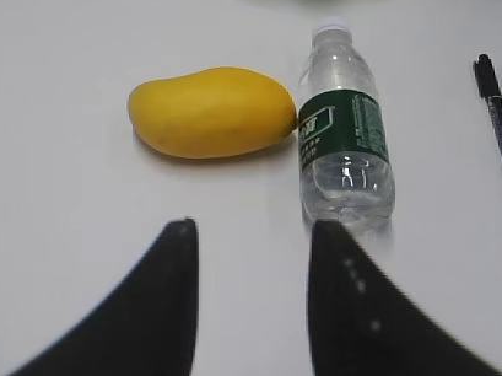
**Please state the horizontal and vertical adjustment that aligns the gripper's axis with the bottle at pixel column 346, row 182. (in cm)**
6.2 cm right; 10.5 cm down

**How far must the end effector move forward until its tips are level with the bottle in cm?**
23.3 cm

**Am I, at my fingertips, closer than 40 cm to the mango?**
yes

